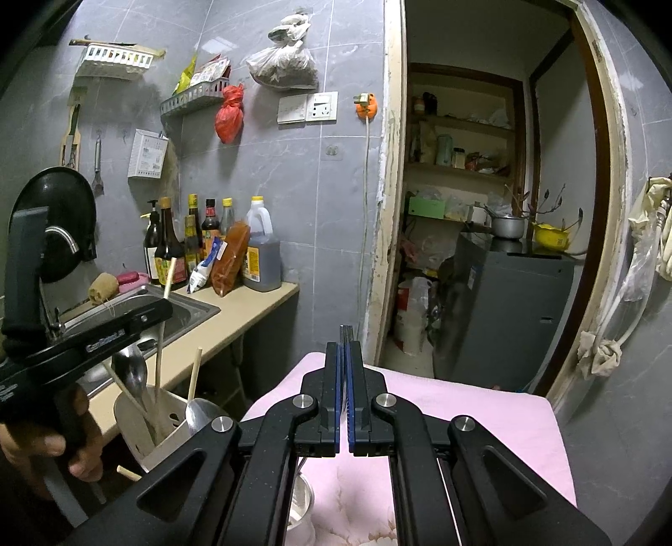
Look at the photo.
Prompt: Give me the direct distance from the surface at column 202, row 108 to the surface at column 489, row 119.
Response: 1.802 meters.

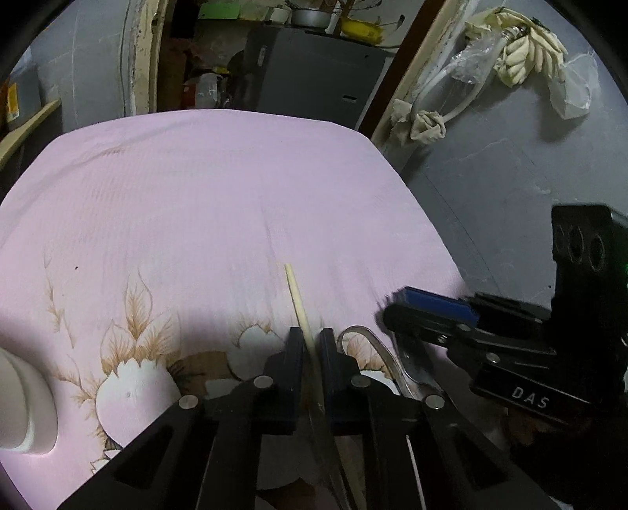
Prompt: Give me the direct distance from the surface at column 396, row 177 to the surface at column 359, row 227.
Response: 0.127 meters.

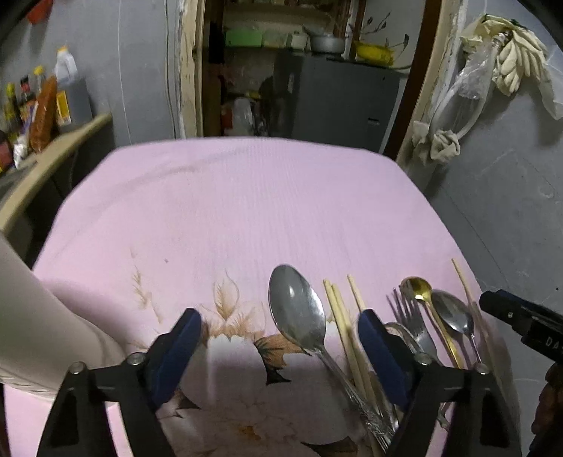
Prompt: Give me the direct distance from the surface at column 212, row 401 to the surface at column 430, row 284.
Response: 0.196 meters.

